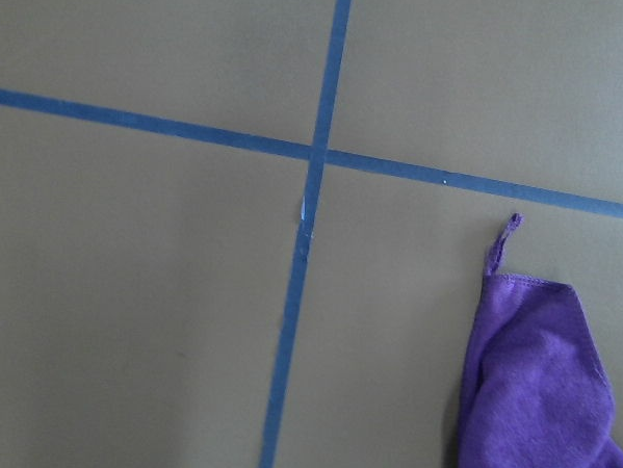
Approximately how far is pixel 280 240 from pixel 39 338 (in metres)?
0.153

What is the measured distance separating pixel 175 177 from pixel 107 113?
0.056 meters

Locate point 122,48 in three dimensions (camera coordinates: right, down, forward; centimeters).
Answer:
(-11.8, -11.6, 30.1)

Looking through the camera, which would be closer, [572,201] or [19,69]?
[19,69]

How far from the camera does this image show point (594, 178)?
1.102ft

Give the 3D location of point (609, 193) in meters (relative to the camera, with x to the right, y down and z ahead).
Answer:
(0.211, -0.028, 0.337)

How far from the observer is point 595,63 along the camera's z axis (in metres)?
0.342

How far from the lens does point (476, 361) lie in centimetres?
30.9

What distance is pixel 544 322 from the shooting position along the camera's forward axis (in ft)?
0.992

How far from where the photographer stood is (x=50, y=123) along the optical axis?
0.961 ft

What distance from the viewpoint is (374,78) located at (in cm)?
32.0

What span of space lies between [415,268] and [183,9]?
224 mm

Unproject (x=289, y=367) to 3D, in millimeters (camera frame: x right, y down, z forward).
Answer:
(-14, 84, 302)

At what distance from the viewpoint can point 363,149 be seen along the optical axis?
316 millimetres

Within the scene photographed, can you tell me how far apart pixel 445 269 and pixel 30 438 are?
10.74 inches

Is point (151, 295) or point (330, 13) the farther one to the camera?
point (330, 13)

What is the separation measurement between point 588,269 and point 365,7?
9.30 inches

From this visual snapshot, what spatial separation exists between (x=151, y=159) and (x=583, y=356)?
29.7cm

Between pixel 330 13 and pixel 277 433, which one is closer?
pixel 277 433

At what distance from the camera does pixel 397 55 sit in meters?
0.323

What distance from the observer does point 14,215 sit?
28.7 centimetres
